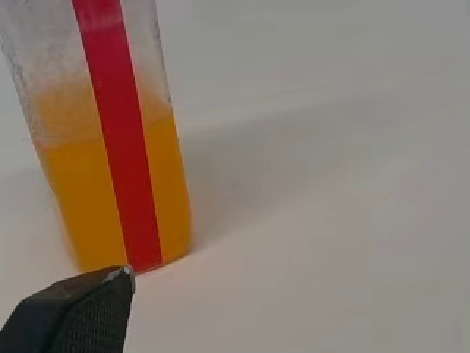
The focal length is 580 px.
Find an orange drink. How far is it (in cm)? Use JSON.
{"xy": [110, 180], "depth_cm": 18.9}
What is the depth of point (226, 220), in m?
0.239
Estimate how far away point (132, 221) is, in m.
0.199
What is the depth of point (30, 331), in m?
0.070
